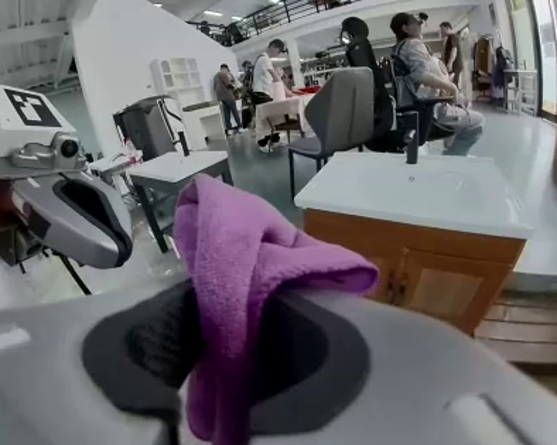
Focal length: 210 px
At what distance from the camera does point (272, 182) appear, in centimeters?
Looking through the camera, point (272, 182) is about 220.4 cm away.
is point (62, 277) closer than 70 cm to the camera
no
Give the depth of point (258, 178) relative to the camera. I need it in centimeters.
Along the camera's viewing axis, point (258, 178) is 234.3 cm out.
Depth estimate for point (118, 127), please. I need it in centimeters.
In this image, the depth of point (118, 127) is roughly 215.8 cm.
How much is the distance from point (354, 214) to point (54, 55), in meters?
Taking depth into account, point (354, 214) and point (54, 55) are 5.315 m apart.
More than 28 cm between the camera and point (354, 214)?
yes
